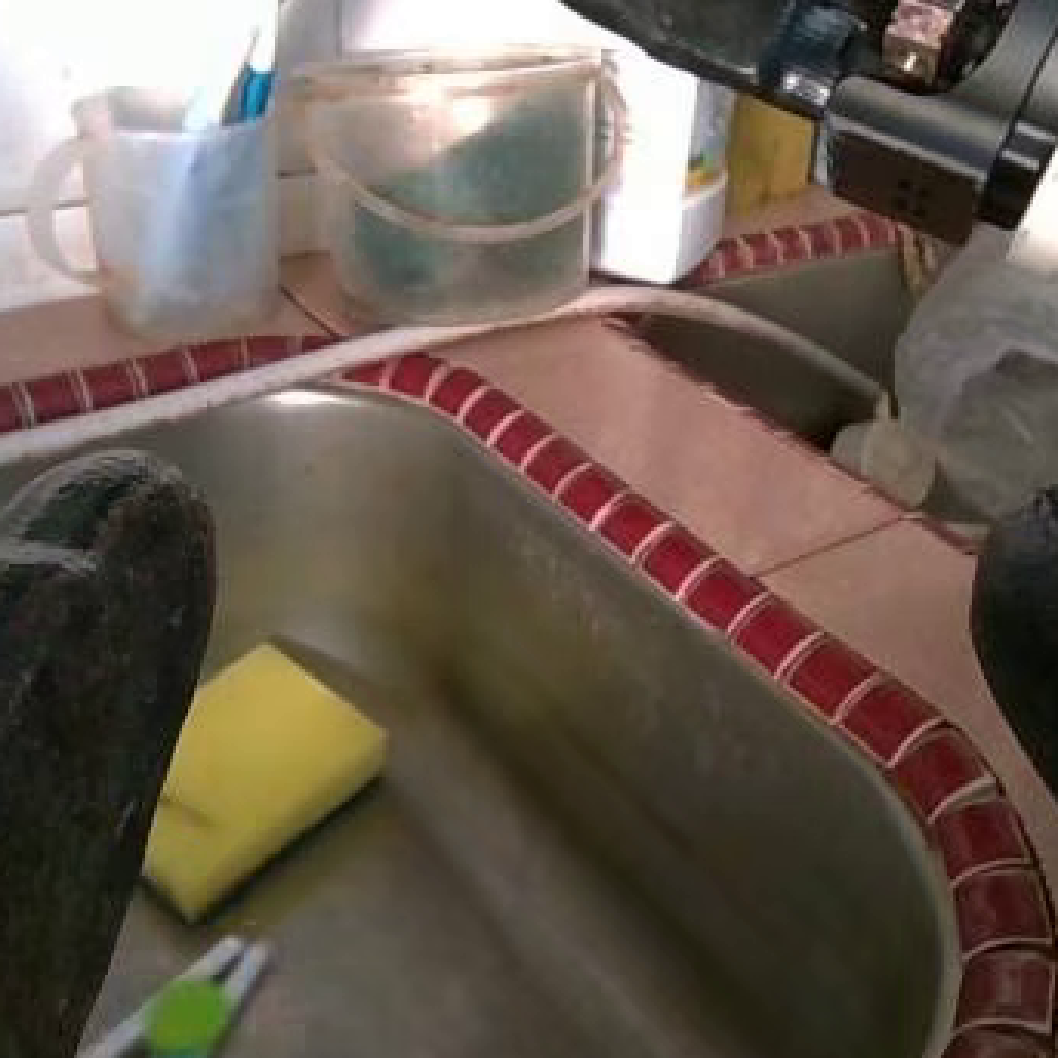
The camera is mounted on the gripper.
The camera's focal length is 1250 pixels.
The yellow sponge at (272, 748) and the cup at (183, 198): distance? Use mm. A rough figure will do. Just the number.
199
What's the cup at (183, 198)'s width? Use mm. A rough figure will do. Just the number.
95
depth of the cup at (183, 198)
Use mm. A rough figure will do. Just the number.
428
